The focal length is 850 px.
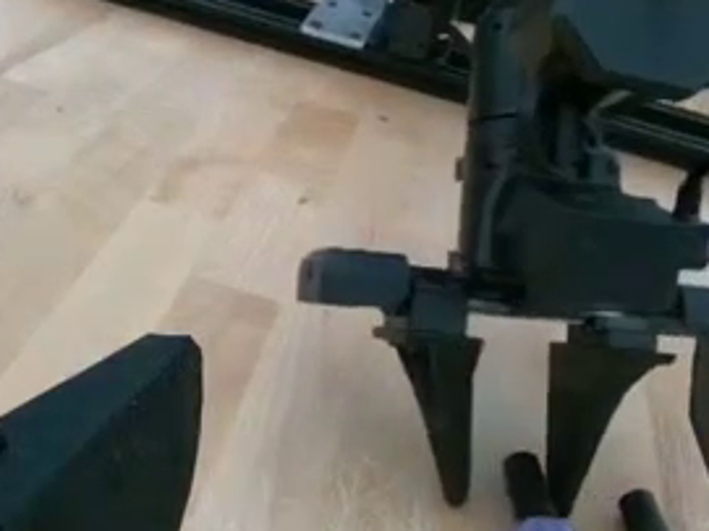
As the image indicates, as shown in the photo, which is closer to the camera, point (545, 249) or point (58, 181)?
point (545, 249)

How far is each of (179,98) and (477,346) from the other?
319mm

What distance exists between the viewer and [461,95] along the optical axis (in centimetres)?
63.5

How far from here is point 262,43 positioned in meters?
0.642

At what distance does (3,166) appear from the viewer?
45.4 centimetres

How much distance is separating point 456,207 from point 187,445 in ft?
1.428

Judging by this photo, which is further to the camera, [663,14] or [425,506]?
[425,506]

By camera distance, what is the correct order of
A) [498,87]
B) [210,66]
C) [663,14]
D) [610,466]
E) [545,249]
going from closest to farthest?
1. [663,14]
2. [545,249]
3. [498,87]
4. [610,466]
5. [210,66]

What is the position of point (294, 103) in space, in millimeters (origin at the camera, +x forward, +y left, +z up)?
(582, 42, 113)

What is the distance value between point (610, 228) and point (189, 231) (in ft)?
0.789

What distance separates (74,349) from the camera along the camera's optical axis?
366 millimetres

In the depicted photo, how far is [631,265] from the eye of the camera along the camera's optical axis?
11.15 inches

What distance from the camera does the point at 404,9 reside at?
2.089 ft

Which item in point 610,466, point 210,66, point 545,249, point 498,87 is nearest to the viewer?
point 545,249

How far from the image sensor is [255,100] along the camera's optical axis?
574 mm

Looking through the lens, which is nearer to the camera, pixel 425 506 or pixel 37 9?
pixel 425 506

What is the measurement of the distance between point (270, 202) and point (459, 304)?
0.194 meters

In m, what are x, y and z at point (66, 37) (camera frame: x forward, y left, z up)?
(0.585, 0.202, 0.160)

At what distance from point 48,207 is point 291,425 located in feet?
0.590

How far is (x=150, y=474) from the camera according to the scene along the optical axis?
0.289ft

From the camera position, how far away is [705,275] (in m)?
0.522

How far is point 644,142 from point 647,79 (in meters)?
0.406

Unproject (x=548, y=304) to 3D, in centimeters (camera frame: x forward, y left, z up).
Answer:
(29.8, -6.8, -1.3)
